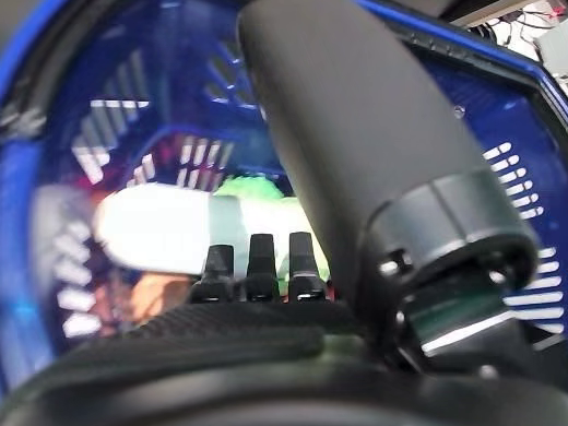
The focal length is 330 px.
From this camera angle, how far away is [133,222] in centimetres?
22.9

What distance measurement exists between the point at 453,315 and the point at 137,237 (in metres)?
0.218

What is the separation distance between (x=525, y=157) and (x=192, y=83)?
1.107 ft

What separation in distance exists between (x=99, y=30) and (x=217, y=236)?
0.145m

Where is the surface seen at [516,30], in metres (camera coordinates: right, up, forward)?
(0.751, 0.592, 1.040)

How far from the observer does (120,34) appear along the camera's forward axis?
19.7 cm

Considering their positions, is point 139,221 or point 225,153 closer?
point 139,221

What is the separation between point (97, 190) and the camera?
0.226 meters

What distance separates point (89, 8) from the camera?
171 mm

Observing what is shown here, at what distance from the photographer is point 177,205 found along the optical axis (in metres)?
0.246

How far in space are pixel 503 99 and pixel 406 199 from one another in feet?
1.182

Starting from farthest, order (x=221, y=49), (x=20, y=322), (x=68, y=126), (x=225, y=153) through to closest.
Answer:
(x=225, y=153) → (x=221, y=49) → (x=68, y=126) → (x=20, y=322)

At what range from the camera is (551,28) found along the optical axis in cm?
105.8

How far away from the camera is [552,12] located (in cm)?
112.0

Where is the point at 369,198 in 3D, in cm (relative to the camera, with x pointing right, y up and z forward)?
(1.4, 0.2, 5.4)

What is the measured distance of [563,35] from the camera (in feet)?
3.306

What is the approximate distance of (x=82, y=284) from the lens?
18.4cm

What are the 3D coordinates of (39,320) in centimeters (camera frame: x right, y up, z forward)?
(-9.4, -4.1, 13.0)

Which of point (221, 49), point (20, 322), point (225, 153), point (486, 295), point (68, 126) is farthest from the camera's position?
point (225, 153)

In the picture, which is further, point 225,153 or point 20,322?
point 225,153

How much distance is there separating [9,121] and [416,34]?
278 millimetres

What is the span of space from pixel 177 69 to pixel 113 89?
0.065 metres
